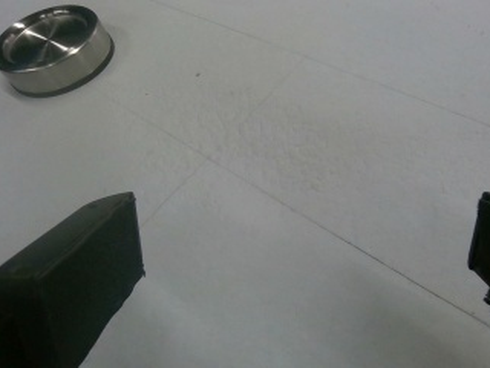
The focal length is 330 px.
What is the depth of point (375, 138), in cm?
17.2
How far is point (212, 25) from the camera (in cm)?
23.9
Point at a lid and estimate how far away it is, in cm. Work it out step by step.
Position in the image: (52, 46)
Edges: (8, 75), (101, 24)
Size in the image = √((101 − 8)² + (75 − 24)²) = 106 px
True size ≈ 6.5 cm
Depth = focal length × true size ÷ size in the image = 330 × 6.5 ÷ 106 = 20.2 cm
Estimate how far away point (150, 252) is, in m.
0.152
